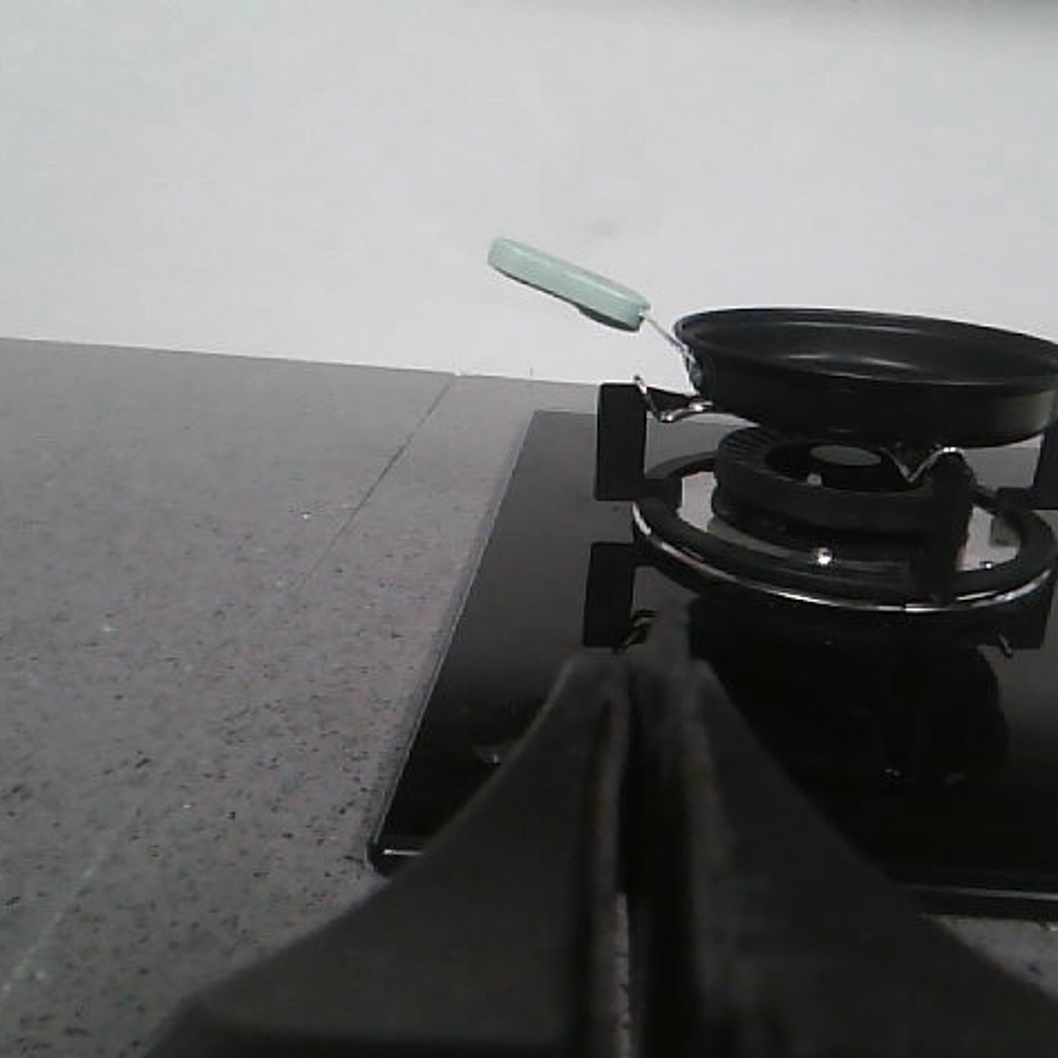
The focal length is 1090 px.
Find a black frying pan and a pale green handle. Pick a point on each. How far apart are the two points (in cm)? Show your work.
Black frying pan: at (866, 403), depth ≈ 37.6 cm
Pale green handle: at (598, 296), depth ≈ 38.8 cm
Offset across the image ≈ 10.0 cm
Depth offset = 38.8 - 37.6 = 1.2 cm
Distance = √(offset across the image² + depth offset²) = √(10.0² + 1.2²) = 10.1 cm
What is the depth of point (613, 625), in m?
0.379
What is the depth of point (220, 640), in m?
0.353
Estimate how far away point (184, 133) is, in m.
0.689
